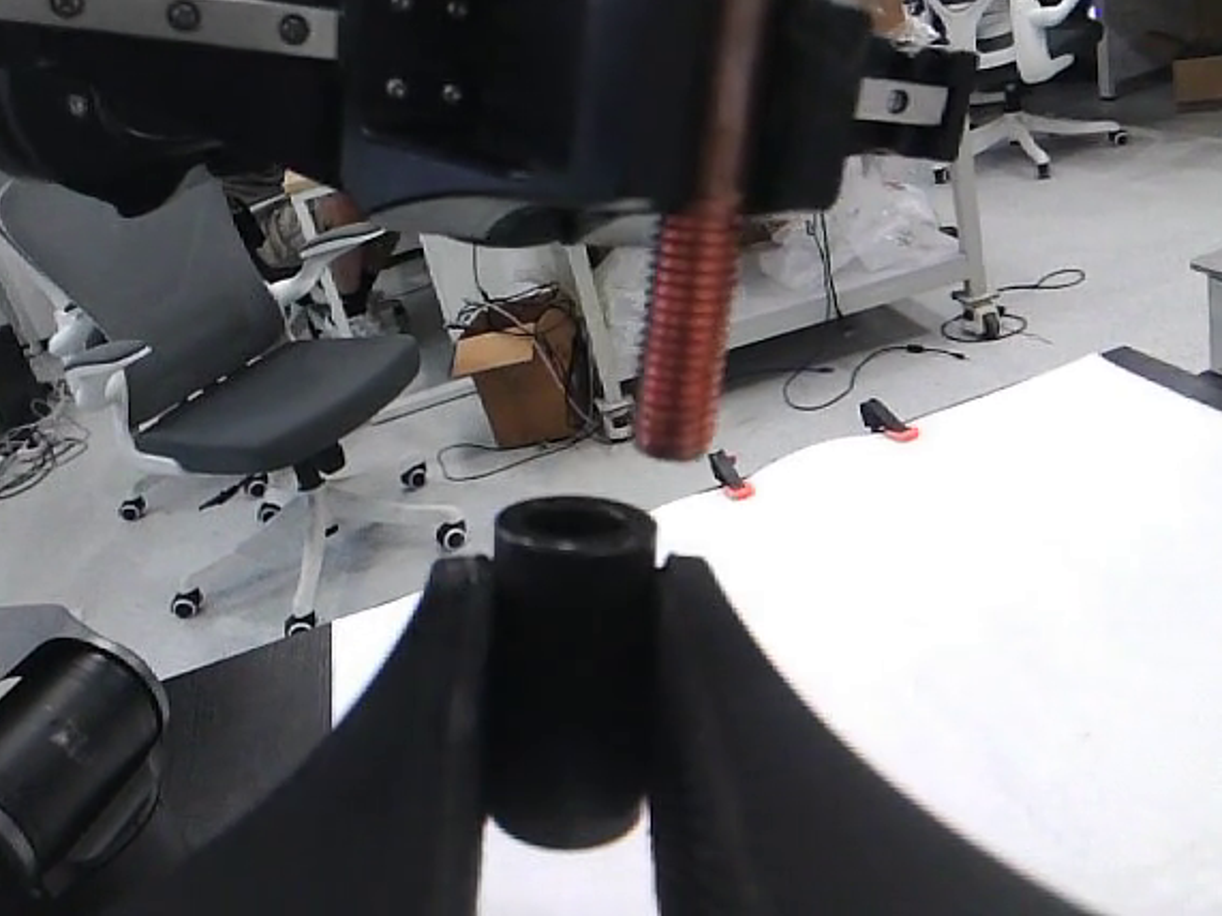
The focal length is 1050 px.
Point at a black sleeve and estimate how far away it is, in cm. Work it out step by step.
Pixel: (570, 692)
Edges: (569, 495), (569, 850)
Span in pixels = 850 - 495 = 355 px
Real span ≈ 3.6 cm
Distance from the camera = focal length × real span / span in pixels = 1050 × 3.6 / 355 = 10.6 cm
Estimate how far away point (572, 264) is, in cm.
242.4
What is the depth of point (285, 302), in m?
2.382
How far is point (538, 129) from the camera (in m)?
0.151
